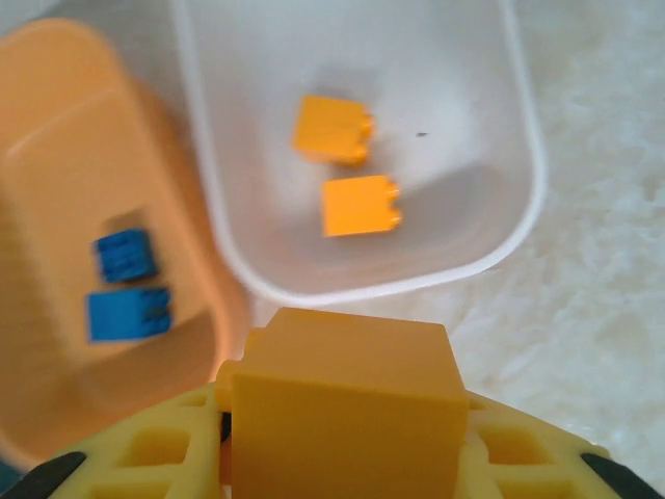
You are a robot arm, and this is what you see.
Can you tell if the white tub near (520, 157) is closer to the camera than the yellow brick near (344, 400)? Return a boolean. false
